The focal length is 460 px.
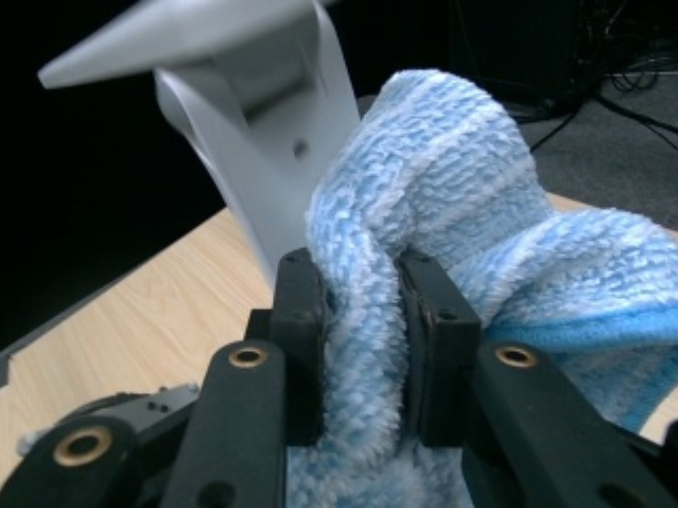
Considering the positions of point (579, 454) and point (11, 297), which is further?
point (11, 297)

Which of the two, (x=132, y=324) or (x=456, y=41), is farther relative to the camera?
(x=456, y=41)

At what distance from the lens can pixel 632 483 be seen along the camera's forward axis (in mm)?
47

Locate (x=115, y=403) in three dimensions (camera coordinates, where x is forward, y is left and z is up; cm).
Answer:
(24.4, 12.2, -8.2)

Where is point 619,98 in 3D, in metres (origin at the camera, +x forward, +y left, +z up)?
(1.716, -1.014, 0.564)

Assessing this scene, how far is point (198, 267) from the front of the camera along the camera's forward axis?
0.526m

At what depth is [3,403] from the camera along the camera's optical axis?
43.8 cm

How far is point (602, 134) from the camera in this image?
1584 mm

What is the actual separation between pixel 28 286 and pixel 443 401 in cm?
114.6

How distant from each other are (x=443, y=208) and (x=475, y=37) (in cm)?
168.6

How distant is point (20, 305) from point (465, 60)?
153.8 centimetres

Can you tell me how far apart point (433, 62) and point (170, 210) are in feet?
3.490

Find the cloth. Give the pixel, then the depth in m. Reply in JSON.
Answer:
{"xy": [458, 180], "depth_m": 0.096}

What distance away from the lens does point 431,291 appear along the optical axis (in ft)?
0.269

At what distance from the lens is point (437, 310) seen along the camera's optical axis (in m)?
0.075

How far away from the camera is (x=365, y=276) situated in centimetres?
8.5

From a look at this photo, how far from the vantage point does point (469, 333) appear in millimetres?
73

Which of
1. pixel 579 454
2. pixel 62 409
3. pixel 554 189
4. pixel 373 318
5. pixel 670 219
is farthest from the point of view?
pixel 554 189
